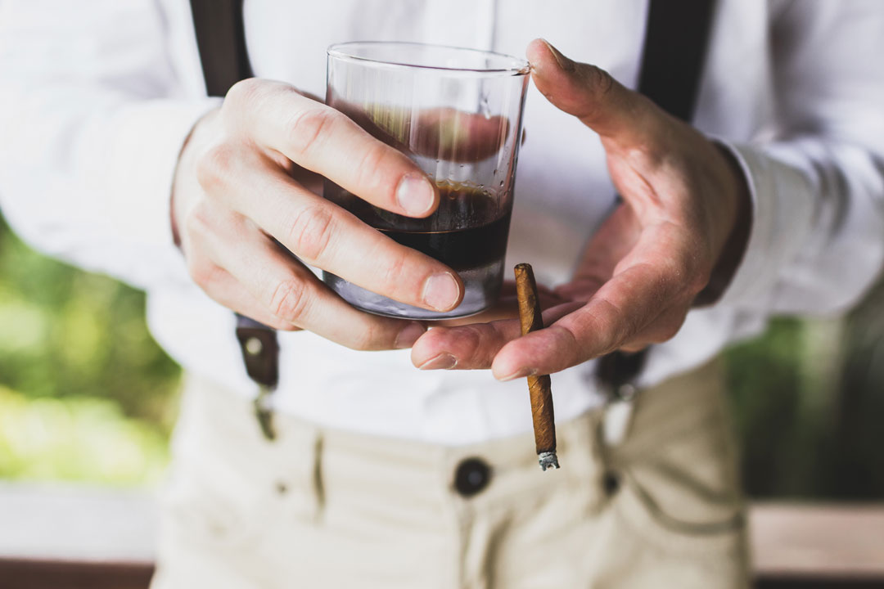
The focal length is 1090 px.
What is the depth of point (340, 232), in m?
0.38
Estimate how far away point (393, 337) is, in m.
0.41
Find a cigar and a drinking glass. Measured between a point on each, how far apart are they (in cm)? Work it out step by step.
Cigar: at (537, 382), depth ≈ 40.0 cm
Drinking glass: at (444, 146), depth ≈ 40.5 cm
Offset in the image plane ≈ 9.4 cm
Depth offset = 40.5 - 40.0 = 0.5 cm
Distance = √(offset in the image plane² + depth offset²) = √(9.4² + 0.5²) = 9.4 cm
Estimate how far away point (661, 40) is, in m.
0.49
